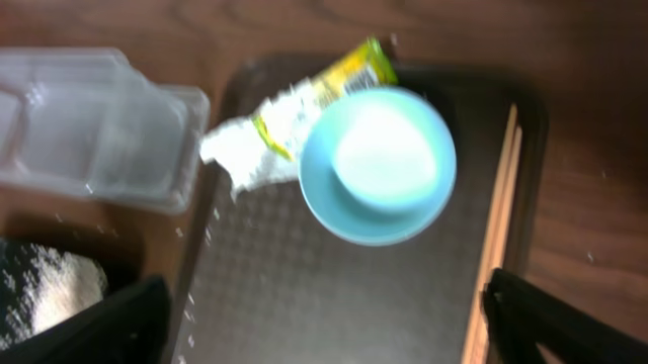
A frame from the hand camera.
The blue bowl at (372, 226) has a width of 12 cm.
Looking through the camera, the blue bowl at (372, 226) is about 27 cm away.
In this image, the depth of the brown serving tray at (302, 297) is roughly 30 cm.
